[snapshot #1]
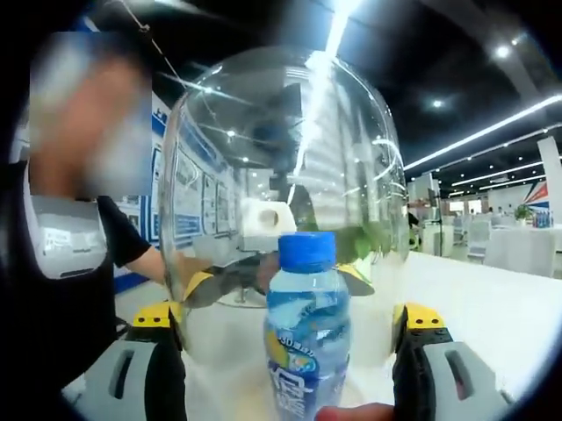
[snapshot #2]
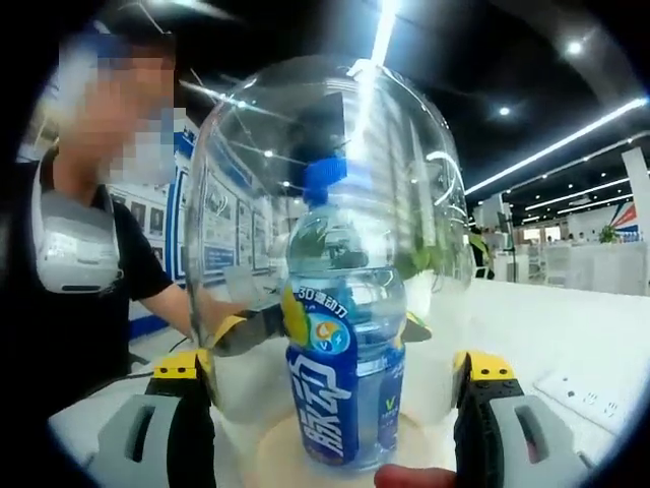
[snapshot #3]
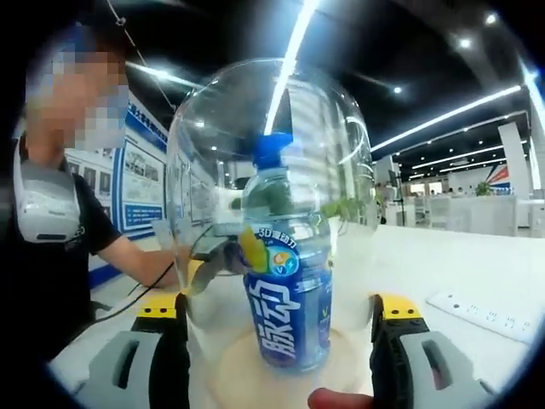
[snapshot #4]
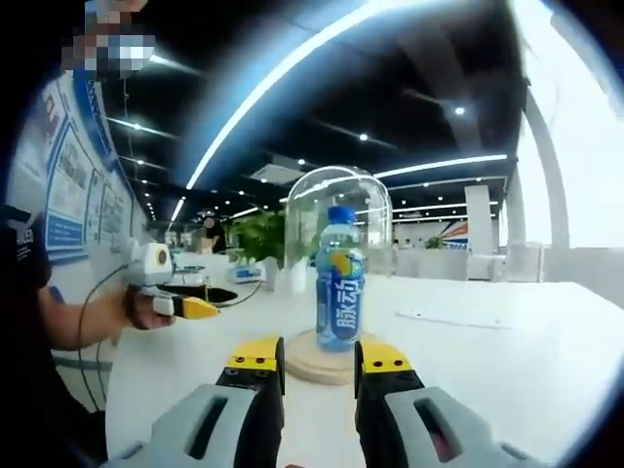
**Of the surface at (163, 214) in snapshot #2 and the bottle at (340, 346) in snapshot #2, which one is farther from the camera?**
It's the surface at (163, 214) in snapshot #2.

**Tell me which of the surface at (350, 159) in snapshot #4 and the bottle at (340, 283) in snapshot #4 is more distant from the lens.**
It's the surface at (350, 159) in snapshot #4.

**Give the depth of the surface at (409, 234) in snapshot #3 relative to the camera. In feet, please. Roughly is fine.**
Roughly 2 ft.

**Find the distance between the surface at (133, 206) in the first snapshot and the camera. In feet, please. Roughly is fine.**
The surface at (133, 206) in the first snapshot sits about 5 ft away.

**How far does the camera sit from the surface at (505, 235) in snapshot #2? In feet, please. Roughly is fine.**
About 10 ft from the camera.

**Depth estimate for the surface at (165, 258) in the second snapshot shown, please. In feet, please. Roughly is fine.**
The camera is 5 ft from the surface at (165, 258) in the second snapshot shown.

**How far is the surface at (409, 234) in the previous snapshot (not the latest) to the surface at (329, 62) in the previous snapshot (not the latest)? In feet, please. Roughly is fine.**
About 8 ft, straight-line.

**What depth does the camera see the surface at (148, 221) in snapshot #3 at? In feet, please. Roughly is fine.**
Maybe 7 ft.

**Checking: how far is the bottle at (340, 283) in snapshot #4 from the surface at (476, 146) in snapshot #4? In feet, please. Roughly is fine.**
Straight line: 13 ft.

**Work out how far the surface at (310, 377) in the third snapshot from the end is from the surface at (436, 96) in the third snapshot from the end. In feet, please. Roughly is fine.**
Around 10 ft, point to point.

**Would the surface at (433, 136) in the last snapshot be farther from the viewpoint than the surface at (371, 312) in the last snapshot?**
yes

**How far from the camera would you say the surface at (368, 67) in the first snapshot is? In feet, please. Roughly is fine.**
That's 5 ft.

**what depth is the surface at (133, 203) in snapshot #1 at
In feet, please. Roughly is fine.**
5 ft from the camera.

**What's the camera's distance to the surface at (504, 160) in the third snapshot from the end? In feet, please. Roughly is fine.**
It's about 9 ft away.

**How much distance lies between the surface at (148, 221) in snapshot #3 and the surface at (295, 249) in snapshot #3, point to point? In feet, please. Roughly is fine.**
Looks like 9 ft.

